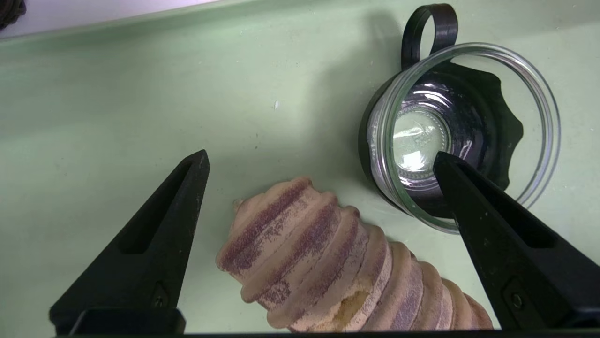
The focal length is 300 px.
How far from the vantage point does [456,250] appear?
17.9 cm

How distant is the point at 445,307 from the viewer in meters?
0.138

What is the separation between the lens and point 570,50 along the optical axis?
7.11 inches

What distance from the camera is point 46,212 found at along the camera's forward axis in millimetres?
154

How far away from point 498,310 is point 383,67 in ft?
0.422

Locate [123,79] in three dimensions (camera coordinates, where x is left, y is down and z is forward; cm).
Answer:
(9.0, -4.7, 15.4)

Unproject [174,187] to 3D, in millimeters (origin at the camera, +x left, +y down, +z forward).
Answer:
(40, 5, 97)

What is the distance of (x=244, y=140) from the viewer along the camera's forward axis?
0.533 feet

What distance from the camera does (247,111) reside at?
0.162m

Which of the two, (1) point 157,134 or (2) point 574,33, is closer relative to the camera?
(1) point 157,134

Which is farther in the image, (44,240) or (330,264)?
(44,240)

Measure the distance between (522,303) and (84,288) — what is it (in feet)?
0.338

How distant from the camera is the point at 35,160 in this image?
0.499 ft

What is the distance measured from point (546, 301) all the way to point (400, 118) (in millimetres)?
118

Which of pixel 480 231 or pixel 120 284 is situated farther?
pixel 480 231

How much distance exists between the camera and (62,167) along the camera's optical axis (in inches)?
6.04

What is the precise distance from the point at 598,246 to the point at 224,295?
231 mm
